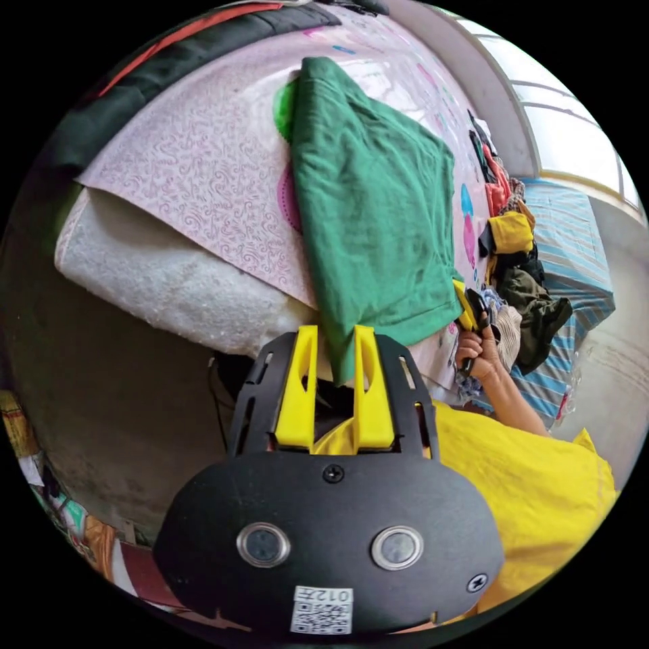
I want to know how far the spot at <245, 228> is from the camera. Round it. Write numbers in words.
Ten centimetres
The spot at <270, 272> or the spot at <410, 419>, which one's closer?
The spot at <410, 419>
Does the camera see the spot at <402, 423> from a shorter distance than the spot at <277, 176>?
Yes
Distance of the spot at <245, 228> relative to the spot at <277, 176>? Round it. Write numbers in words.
Five centimetres
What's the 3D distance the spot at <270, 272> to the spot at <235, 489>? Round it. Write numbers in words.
Twelve centimetres
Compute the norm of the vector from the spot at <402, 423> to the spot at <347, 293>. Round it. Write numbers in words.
Ten centimetres
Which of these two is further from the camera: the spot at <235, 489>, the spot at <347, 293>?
The spot at <347, 293>
